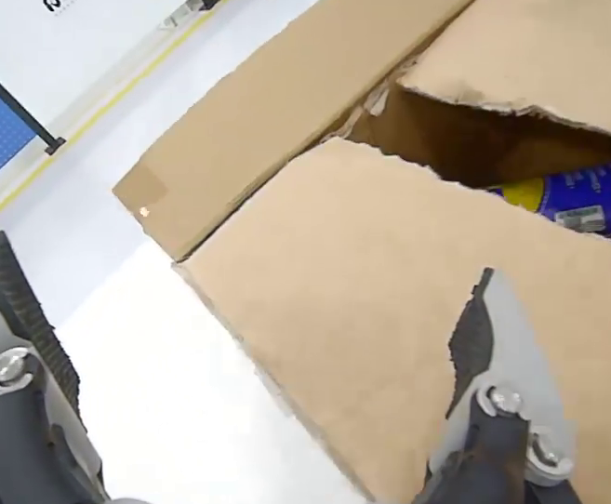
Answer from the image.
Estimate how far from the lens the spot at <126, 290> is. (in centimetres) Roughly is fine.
49 cm, roughly.

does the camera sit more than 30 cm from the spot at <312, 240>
No.

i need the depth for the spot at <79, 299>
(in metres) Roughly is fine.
Maybe 1.65 m.

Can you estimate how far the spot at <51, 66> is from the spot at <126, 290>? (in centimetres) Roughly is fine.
About 260 cm.

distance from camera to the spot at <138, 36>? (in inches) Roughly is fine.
Somewhere near 108 in.

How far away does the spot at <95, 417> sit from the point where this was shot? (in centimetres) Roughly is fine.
Somewhere near 40 cm.

